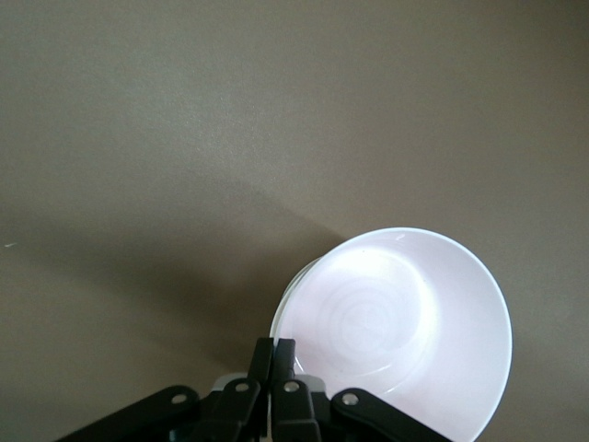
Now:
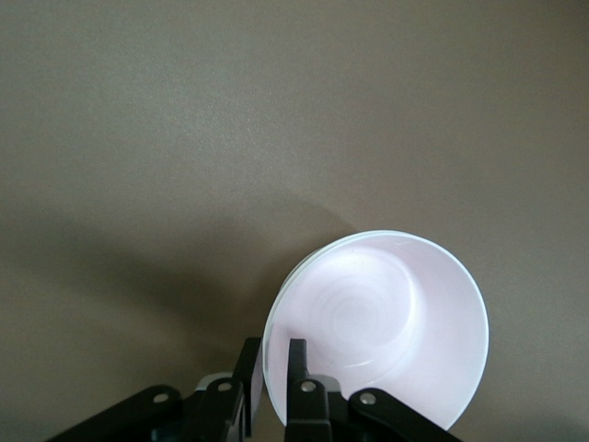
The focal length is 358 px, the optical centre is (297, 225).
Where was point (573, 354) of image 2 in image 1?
[551, 333]
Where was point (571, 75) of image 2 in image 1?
[539, 84]
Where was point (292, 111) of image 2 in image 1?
[290, 129]
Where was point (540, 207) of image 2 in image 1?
[516, 203]
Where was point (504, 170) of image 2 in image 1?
[482, 172]
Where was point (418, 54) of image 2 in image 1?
[400, 73]
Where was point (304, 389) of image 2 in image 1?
on the gripper
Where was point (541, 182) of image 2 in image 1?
[516, 181]
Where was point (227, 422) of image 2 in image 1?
on the gripper
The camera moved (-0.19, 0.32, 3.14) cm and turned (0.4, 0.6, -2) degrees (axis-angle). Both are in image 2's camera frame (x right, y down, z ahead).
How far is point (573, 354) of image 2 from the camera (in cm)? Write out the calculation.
Same point in image 1: (551, 333)
Lens distortion: small
Corrected for the turn = (551, 333) rotated by (-0.4, -0.6, 2) degrees = (542, 344)
Shift in x = 542 - 573 = -31 px
Pixels from centre = 542 - 297 = 245 px
Depth = (focal length * move right - pixels from centre * move ahead) / shift = (358 * (-0.19) - 245 * 3.14) / (-31) = (-68.02 - 769.3) / (-31) = -837.32 / (-31) = 27.0 cm
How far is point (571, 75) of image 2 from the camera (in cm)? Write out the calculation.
Same point in image 1: (539, 84)
Lens distortion: small
Corrected for the turn = (539, 84) rotated by (-0.4, -0.6, 2) degrees = (538, 96)
Shift in x = 538 - 571 = -33 px
Pixels from centre = 538 - 297 = 241 px
Depth = (focal length * move right - pixels from centre * move ahead) / shift = (358 * (-0.19) - 241 * 3.14) / (-33) = (-68.02 - 756.74) / (-33) = -824.76 / (-33) = 25.0 cm
